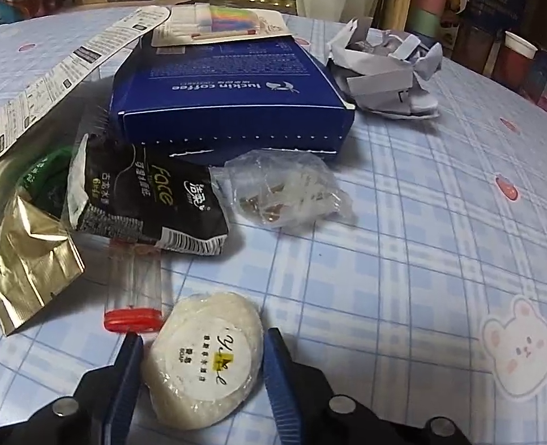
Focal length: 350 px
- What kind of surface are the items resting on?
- A table with a checked cloth
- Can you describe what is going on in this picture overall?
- A black gripper is at a round, pale wrapped item on a table covered with a checked cloth. Around it are assorted packaging and litter, including a box, packets, a clear tube and crumpled paper. Some cups or containers can be seen in the background.
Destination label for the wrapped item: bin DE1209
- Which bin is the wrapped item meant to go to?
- The wrapped item is meant to go to bin DE1209.
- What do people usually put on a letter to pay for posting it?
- A postage stamp
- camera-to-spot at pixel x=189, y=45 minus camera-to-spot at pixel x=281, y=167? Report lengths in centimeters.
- Approximately 6.7 centimeters.
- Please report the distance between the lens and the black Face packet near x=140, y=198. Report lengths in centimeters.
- Approximately 12.9 centimeters.
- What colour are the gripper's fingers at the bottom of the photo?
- Black
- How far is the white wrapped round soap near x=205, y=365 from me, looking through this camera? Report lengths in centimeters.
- Approximately 10.5 centimeters.
